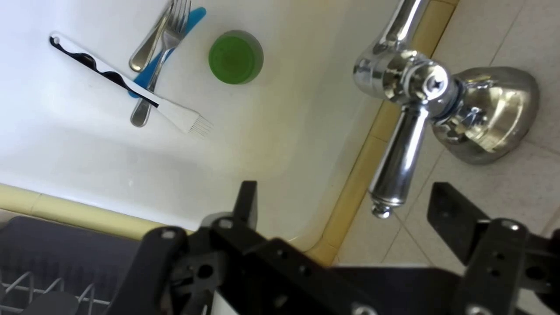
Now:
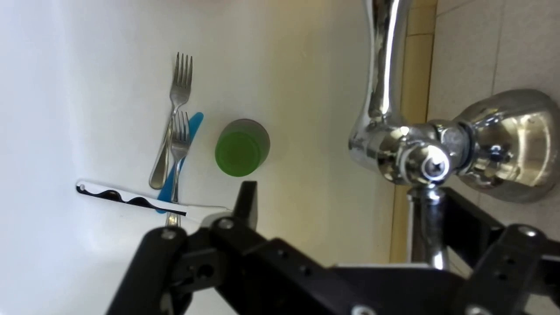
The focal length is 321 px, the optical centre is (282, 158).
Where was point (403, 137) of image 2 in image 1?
[412, 57]
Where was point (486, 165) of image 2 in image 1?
[460, 122]
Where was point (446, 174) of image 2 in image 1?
[440, 95]
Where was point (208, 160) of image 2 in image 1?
[197, 59]
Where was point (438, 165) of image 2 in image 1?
[438, 83]
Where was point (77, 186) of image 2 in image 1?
[51, 37]
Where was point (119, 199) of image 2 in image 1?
[93, 67]
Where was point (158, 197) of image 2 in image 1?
[135, 79]
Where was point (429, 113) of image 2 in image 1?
hidden
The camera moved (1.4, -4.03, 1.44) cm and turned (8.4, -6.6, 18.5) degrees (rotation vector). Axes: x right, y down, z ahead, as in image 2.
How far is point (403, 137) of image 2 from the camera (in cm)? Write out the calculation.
In image 1: (412, 57)
Lens distortion: small
Without the rotation = (412, 57) rotated by (-8.4, 6.6, -18.5) degrees = (417, 61)
Parallax in y = 61 - 137 = -76 px
Pixels from centre = 61 - 158 = -97 px
Depth = (focal length * move down - pixels from centre * move ahead) / parallax = (321 * (-4.03) - (-97) * 1.44) / (-76) = (-1293.63 - (-139.68)) / (-76) = -1153.95 / (-76) = 15.2 cm
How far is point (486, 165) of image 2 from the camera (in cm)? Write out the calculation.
In image 1: (460, 122)
Lens distortion: small
Without the rotation = (460, 122) rotated by (-8.4, 6.6, -18.5) degrees = (492, 104)
Parallax in y = 104 - 165 = -61 px
Pixels from centre = 104 - 158 = -54 px
Depth = (focal length * move down - pixels from centre * move ahead) / parallax = (321 * (-4.03) - (-54) * 1.44) / (-61) = (-1293.63 - (-77.76)) / (-61) = -1215.87 / (-61) = 19.9 cm
